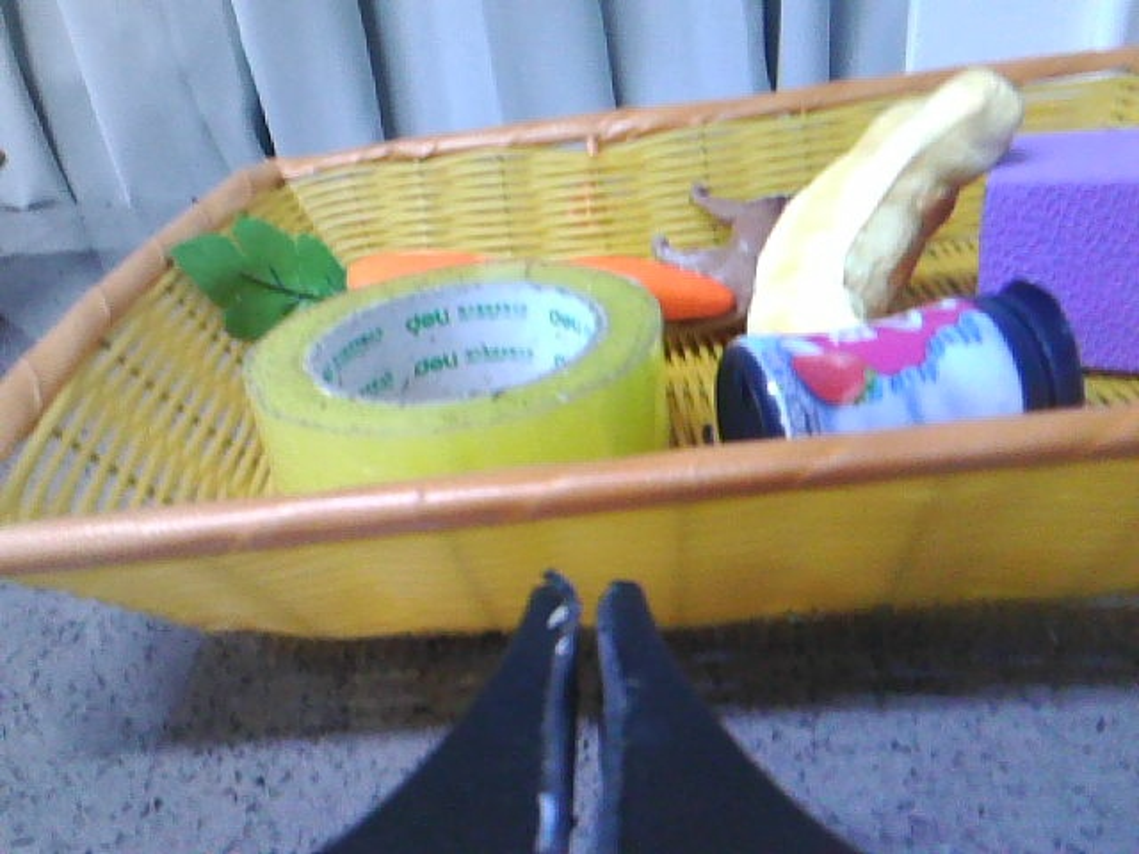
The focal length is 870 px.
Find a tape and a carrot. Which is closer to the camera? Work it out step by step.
Tape: at (511, 363), depth ≈ 28.1 cm
Carrot: at (689, 294), depth ≈ 32.0 cm
Depths: 28.1 < 32.0
Closer to the camera: tape
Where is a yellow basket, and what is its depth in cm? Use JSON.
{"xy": [769, 552], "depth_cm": 16.8}
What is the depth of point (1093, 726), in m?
0.176
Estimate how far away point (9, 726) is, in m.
0.204
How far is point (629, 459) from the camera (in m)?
0.151
